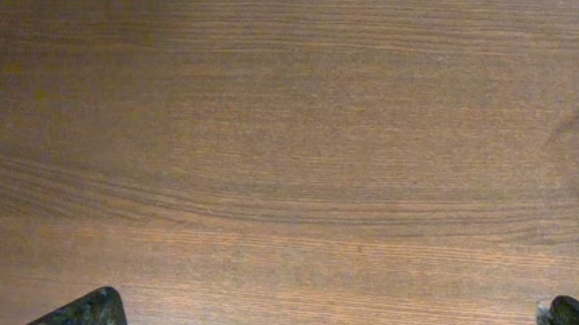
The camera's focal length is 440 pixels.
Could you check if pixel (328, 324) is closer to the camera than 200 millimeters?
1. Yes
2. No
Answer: 2
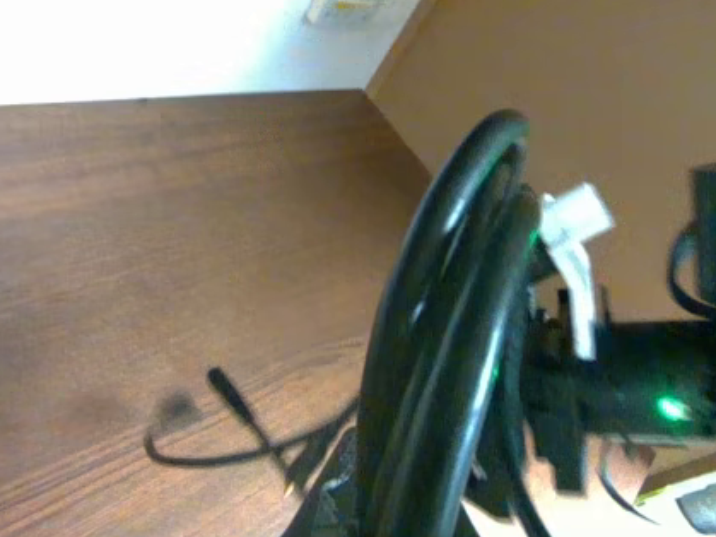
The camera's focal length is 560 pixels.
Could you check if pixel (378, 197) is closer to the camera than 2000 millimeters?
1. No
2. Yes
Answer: 2
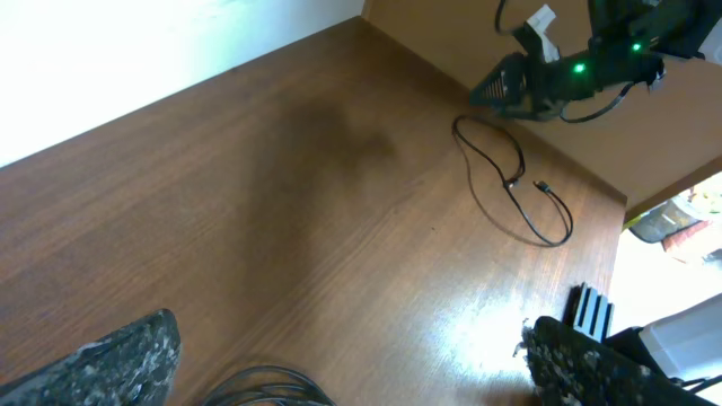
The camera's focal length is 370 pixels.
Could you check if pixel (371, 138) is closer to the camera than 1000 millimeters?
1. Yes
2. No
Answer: 1
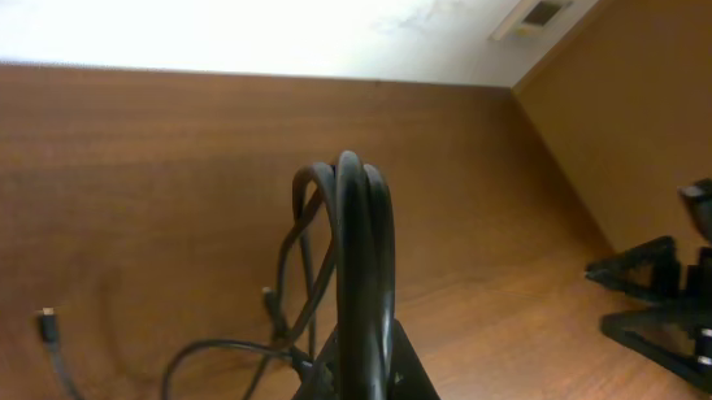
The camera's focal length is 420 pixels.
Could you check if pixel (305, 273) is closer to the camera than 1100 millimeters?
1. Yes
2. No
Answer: 1
